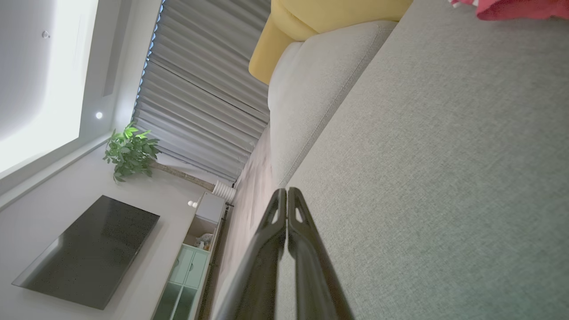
depth of the spot at pixel (69, 113): 9 ft.
the spot at pixel (227, 209) → the spot at pixel (178, 282) length: 5 ft.
further back: the spot at pixel (381, 146) or the spot at pixel (178, 282): The spot at pixel (178, 282).
lens-to-spot at pixel (209, 46) distance: 10 ft.
the spot at pixel (94, 283) camera distance: 6 ft.
